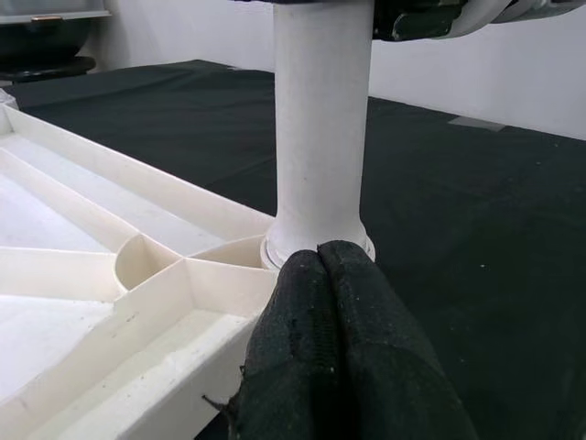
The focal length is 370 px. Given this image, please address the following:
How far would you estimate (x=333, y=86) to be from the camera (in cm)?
14.4

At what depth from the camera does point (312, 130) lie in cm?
15.3

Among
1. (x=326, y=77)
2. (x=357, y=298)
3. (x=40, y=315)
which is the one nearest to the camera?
(x=357, y=298)

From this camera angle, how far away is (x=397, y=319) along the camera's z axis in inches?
2.54

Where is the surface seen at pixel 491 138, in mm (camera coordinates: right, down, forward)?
(244, -100, 461)

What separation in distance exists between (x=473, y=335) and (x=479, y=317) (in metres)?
0.015

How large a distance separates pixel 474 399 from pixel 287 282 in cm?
14.3

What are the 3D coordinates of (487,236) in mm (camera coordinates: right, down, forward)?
(144, 13, 277)

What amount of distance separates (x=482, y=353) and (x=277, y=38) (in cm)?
17.7

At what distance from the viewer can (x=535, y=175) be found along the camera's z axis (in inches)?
14.67

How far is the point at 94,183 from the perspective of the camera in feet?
1.059

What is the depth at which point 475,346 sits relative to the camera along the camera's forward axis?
0.628 ft

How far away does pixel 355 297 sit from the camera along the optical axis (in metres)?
0.069

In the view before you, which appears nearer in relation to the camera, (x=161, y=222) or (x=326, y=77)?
(x=326, y=77)

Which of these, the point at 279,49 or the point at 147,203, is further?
the point at 147,203

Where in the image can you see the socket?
[315,242]

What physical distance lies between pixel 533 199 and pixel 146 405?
34.1 centimetres

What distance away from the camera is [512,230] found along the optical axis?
0.936 ft
